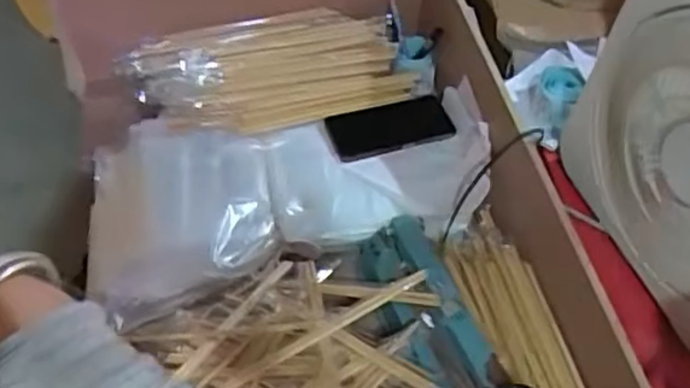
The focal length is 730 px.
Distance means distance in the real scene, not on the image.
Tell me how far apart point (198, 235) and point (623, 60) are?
0.51 m

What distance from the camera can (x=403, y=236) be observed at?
0.81 meters

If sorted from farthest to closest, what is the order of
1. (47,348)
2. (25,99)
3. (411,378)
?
(25,99) > (411,378) > (47,348)

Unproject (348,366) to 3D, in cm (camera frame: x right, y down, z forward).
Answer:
(0.3, 17.9, 75.6)

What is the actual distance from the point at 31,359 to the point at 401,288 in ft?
1.65

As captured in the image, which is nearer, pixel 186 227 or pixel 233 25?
pixel 186 227

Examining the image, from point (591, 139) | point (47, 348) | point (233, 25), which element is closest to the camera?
point (47, 348)

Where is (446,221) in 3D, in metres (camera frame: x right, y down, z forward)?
(0.120, 0.032, 0.859)

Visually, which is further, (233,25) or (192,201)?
(233,25)

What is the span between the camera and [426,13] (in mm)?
1026

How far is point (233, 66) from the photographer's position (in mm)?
1014

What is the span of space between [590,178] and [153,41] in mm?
609

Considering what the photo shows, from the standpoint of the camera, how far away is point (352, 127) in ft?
3.21

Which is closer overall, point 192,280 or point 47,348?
point 47,348

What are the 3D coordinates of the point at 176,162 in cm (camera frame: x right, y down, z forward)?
(-20.8, -3.9, 92.0)

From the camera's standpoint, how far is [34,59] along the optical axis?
1.83m

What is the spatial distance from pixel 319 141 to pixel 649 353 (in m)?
0.47

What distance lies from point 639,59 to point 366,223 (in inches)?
13.98

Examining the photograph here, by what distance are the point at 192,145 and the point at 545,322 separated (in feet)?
1.60

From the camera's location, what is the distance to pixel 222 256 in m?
0.84

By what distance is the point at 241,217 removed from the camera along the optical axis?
88.0 centimetres

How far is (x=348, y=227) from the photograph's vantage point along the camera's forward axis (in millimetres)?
878

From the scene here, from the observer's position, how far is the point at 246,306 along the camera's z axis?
83.9 centimetres
